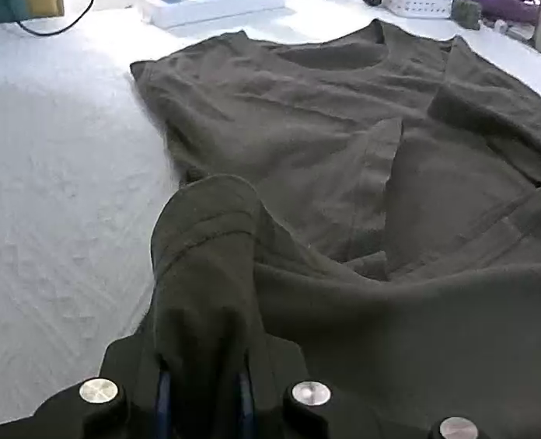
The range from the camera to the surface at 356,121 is 0.37 meters.
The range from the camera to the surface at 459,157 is 0.36 meters.
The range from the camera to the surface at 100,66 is 0.41 meters.
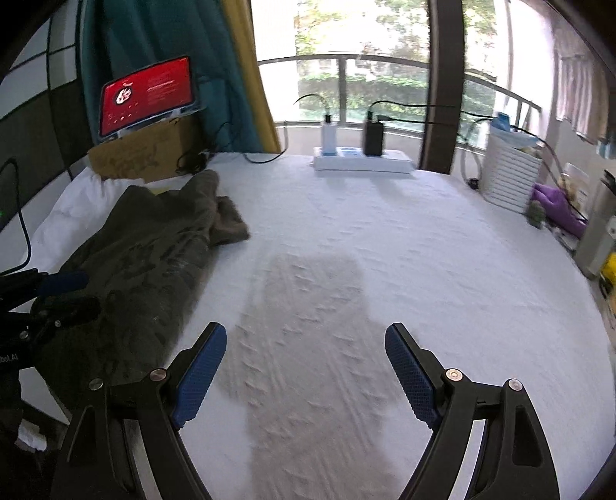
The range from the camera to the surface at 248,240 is 0.28 meters.
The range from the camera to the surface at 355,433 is 0.13 meters.
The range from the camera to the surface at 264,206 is 0.33 meters.
